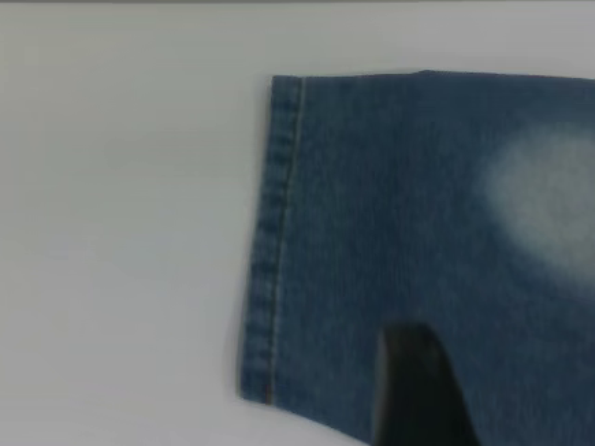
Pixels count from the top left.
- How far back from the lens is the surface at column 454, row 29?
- Roughly 52.3 cm.
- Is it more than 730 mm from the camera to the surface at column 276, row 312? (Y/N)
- N
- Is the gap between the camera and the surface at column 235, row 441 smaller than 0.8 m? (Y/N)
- Y
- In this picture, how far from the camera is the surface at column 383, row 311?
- I'd estimate 43.5 cm.
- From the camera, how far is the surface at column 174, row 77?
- I'd estimate 48.6 cm.
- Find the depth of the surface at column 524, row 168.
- Close to 47.4 cm.
